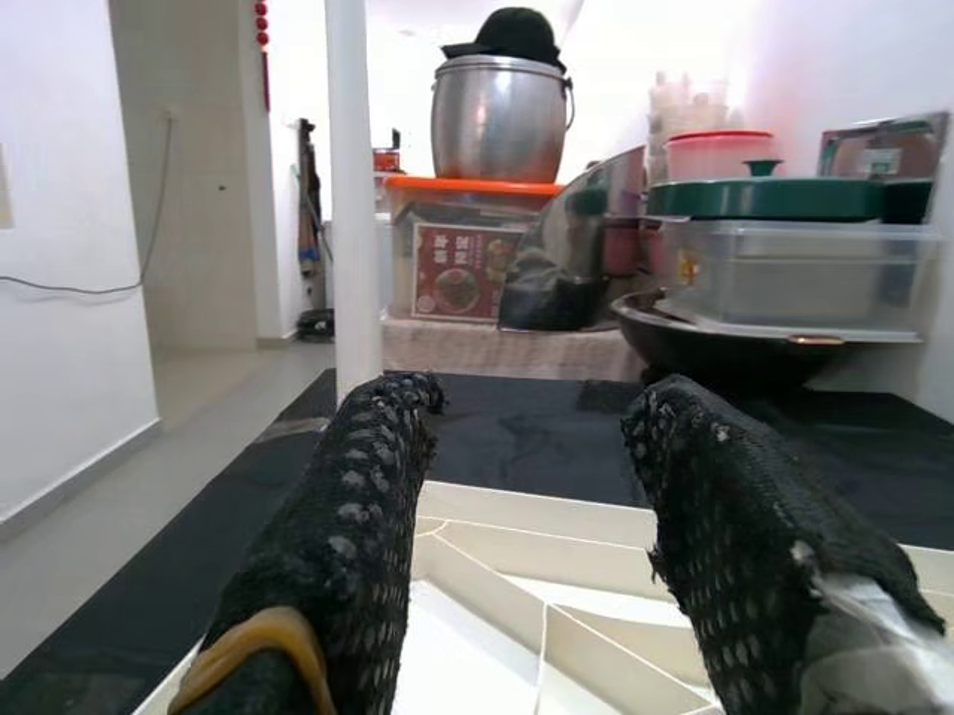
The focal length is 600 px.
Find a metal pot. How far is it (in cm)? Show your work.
Pixel: (498, 110)
Edges: (433, 114), (565, 122)
Size in pixels = √((565 - 433)² + (122 - 114)²) = 132 px
Real size ≈ 26.3 cm
Distance = focal length · real size / size in pixels = 600 · 26.3 / 132 = 119.5 cm
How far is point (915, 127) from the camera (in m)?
0.776
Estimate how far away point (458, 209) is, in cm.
113.5
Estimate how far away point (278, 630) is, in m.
0.061
